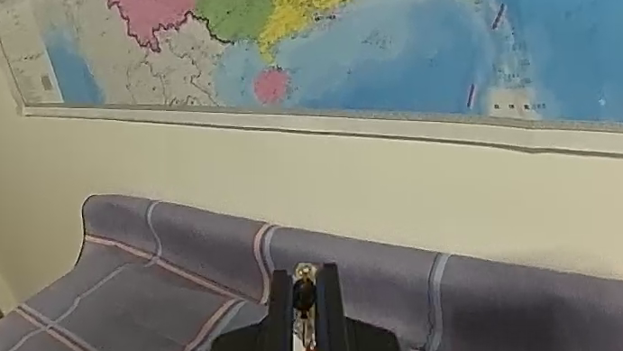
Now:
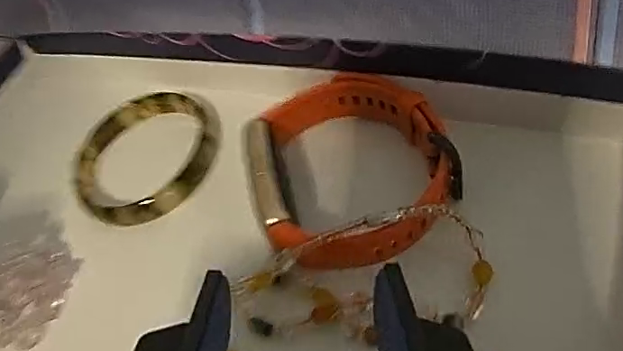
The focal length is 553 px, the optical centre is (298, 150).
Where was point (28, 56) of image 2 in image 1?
hidden
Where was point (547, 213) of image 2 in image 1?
out of view
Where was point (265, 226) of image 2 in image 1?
out of view
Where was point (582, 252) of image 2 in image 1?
out of view
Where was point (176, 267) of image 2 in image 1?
out of view
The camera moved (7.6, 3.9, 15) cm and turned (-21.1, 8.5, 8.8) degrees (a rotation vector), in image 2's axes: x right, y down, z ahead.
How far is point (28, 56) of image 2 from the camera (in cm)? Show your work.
Same point in image 1: hidden, so can't triangulate
Depth by eye ≈ 27.4 cm
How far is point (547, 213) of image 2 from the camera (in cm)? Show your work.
Same point in image 1: out of view, so can't triangulate
Depth by eye ≈ 15.3 cm
